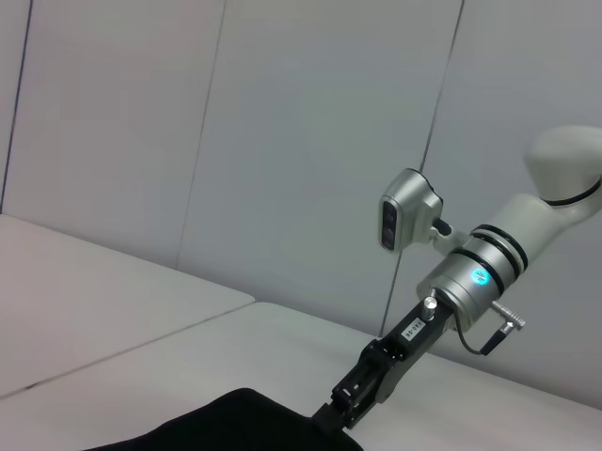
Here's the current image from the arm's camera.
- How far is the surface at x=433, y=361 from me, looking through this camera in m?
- about 0.762 metres
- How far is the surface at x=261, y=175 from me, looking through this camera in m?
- about 0.855 metres
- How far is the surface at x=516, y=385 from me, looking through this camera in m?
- about 0.737 metres
